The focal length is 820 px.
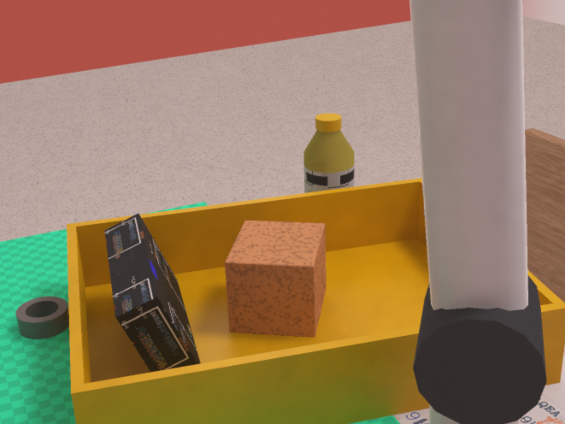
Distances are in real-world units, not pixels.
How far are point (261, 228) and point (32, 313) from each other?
0.245 metres

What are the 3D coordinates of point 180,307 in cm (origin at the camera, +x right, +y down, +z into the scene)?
(-9.6, 9.0, 78.0)

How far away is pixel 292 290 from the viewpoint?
76.1cm

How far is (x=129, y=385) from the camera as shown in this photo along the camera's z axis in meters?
0.603

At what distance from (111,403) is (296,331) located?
224 millimetres

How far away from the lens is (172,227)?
2.889ft

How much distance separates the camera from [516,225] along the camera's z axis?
1.533 ft

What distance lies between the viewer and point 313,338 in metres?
0.779

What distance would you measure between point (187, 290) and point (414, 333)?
30.1 cm

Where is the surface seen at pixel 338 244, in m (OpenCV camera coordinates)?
(0.064, 0.037, 0.939)

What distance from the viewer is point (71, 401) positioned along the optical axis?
27.87 inches

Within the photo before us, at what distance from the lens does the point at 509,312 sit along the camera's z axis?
0.482 m

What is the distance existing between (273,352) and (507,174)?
10.13 inches

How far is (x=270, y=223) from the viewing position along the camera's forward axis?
32.83 inches

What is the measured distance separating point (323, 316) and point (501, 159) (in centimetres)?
39.8

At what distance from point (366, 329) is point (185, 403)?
229 millimetres

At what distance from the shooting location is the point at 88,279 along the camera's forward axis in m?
0.881

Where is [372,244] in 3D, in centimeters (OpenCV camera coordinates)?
(10.4, 3.7, 95.0)
